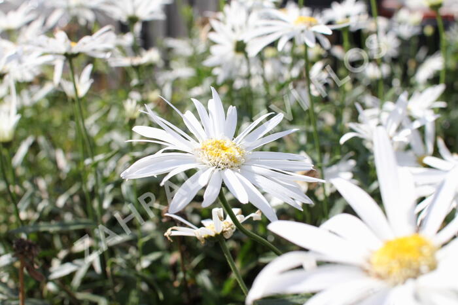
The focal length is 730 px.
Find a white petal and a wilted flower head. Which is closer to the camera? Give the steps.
White petal: pixel (393, 186), depth ≈ 29.5 cm
Wilted flower head: pixel (210, 225), depth ≈ 35.0 cm
Comparison: 29.5 < 35.0
Closer to the camera: white petal
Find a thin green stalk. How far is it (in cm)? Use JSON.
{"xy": [314, 126], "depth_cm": 46.4}
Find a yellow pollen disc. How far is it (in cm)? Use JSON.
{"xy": [404, 259], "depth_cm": 27.4}
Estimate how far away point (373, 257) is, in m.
0.283
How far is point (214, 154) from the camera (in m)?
0.348
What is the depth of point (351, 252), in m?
0.282
